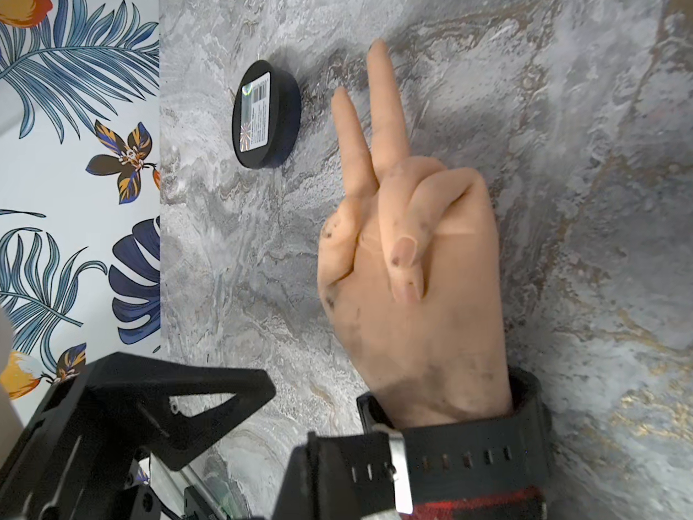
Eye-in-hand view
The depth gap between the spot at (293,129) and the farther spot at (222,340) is 4.5 inches.
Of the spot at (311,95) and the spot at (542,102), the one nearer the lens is the spot at (542,102).
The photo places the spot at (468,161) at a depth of 7.4 inches.
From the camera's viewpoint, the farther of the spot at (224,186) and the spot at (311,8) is the spot at (224,186).
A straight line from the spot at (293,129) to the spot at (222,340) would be 9.3 inches long.
